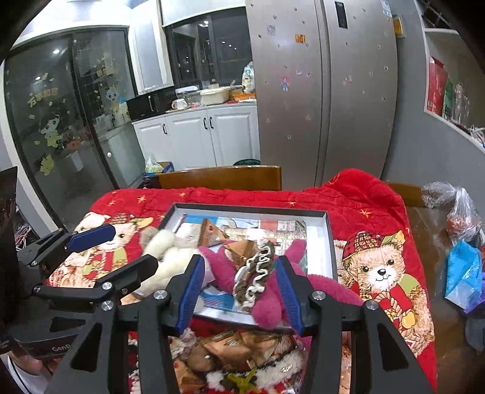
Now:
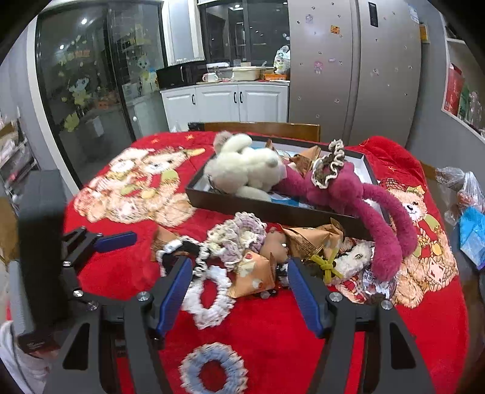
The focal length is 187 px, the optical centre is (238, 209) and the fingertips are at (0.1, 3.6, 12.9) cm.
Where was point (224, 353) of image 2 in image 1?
out of view
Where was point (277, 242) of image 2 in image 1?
[200, 355]
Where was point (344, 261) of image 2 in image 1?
[268, 374]
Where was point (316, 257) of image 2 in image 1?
[231, 376]
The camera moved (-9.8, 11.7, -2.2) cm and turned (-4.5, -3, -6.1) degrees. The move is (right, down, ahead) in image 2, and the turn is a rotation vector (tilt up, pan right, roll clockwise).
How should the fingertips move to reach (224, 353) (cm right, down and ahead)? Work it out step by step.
In image 1: out of view, so can't triangulate
Depth ~ 13.5 cm
Right of the camera ~ -1.3 cm
Down from the camera ~ 13.4 cm
Offset = (right, down, depth) - fingertips = (-1.3, 13.4, 13.5) - (0.1, 3.6, 12.9) = (-1.4, 9.8, 0.6) cm
Between the fingers? no
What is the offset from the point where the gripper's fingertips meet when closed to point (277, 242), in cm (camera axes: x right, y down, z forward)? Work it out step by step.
In image 1: (200, 355)
Lens distortion: too large to triangulate
Depth ~ 20.7 cm
Right of the camera = (x - centre x) * depth / focal length = (277 - 238) * 20.7 / 187 = 4.3 cm
Down from the camera = (y - centre y) * depth / focal length = (242 - 209) * 20.7 / 187 = 3.7 cm
Offset = (right, down, depth) - fingertips = (4.3, 3.7, 20.7) - (0.1, 3.6, 12.9) = (4.2, 0.1, 7.8) cm
Between the fingers? no
